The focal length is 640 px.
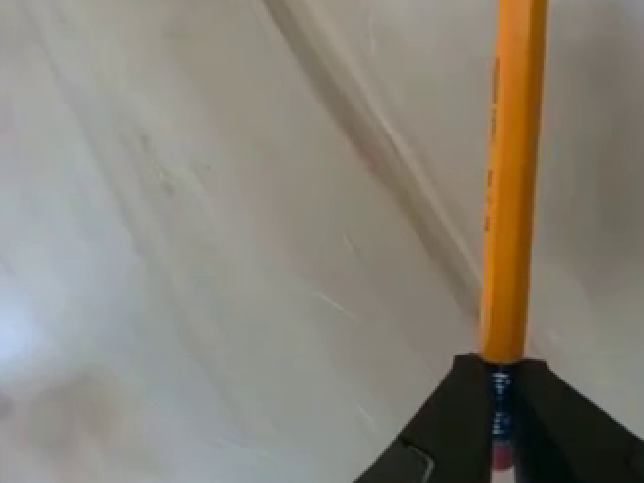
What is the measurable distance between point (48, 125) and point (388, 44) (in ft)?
0.236

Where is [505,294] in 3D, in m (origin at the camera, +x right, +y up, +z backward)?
(0.028, -0.008, -0.094)

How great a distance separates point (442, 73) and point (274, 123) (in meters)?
0.033

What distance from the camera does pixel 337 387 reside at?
0.135 meters

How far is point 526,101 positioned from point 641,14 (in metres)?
0.031

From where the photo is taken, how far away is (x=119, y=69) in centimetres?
13.3

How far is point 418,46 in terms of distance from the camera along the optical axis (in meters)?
0.114

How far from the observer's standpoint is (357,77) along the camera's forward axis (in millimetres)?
119

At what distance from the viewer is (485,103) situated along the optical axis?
4.42 inches

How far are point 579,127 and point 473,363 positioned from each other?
1.82 inches

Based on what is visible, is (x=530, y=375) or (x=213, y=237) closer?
(x=530, y=375)

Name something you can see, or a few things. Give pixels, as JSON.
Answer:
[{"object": "orange pencil", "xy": [511, 131]}]

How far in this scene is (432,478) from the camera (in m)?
0.063

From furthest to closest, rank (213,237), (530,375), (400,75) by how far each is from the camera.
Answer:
1. (213,237)
2. (400,75)
3. (530,375)

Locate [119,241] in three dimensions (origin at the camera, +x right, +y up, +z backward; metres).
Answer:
(-0.041, 0.000, -0.143)

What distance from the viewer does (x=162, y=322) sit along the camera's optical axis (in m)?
0.145

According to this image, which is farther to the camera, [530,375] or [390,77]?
[390,77]

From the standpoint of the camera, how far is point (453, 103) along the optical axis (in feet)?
0.374
